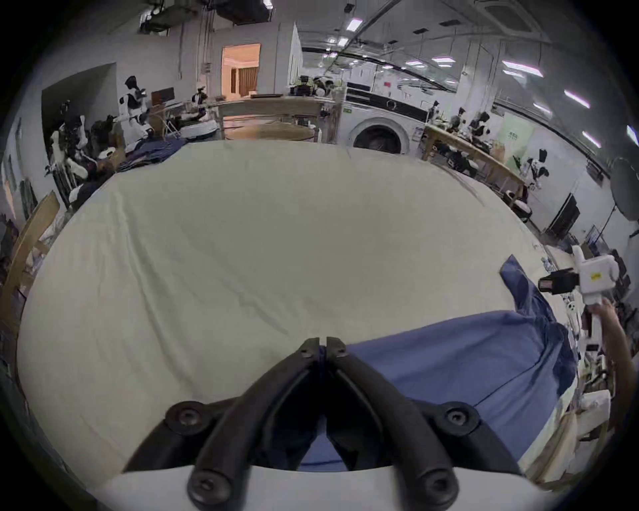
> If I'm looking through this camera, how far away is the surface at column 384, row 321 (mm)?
Estimated at 214 millimetres.
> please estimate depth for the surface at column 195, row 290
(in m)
Somewhere near 0.204 metres.
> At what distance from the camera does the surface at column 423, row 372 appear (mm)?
Around 142 millimetres.
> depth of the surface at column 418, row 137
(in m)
Estimated at 1.041 metres.
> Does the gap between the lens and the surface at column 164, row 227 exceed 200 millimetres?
Yep
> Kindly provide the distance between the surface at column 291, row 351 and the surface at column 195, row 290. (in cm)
Just about 14.0 centimetres.
